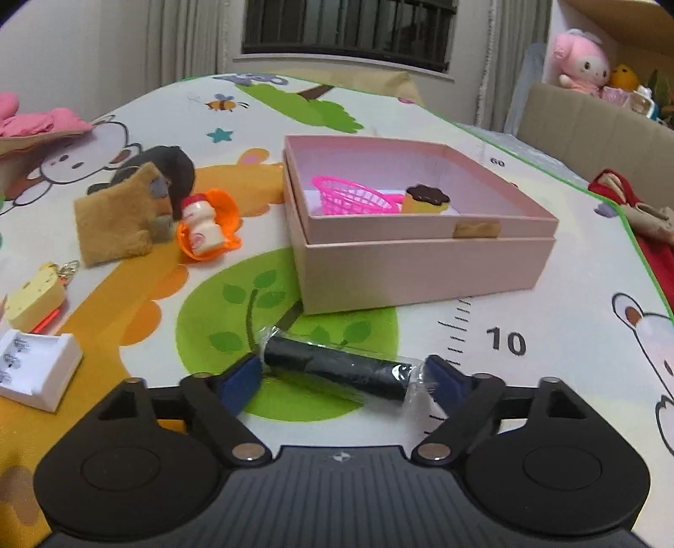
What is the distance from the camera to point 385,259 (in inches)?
7.06

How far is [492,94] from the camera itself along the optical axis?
1698mm

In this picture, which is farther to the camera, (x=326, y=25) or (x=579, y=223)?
(x=326, y=25)

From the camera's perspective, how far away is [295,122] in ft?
1.747

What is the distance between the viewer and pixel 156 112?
439mm

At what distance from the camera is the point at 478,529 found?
0.034 m

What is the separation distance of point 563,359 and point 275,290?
0.209m

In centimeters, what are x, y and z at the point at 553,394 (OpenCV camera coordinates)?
(6.3, 3.3, 7.3)

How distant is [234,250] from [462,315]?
18.0 centimetres

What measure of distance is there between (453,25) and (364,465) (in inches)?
96.63

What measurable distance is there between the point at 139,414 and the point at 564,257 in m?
0.392

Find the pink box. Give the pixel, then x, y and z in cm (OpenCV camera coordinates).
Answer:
(421, 270), at (5.0, -0.8, 19.1)

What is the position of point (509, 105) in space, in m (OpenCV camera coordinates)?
(1.170, -1.242, 1.699)

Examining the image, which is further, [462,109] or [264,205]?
[462,109]

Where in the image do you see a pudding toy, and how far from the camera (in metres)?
[426, 199], 0.256 metres

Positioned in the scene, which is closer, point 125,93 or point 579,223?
point 579,223

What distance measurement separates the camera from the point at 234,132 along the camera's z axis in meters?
0.463

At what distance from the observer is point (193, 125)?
17.33 inches

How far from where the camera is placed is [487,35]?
4.945 feet

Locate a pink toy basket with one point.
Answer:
[354, 197]
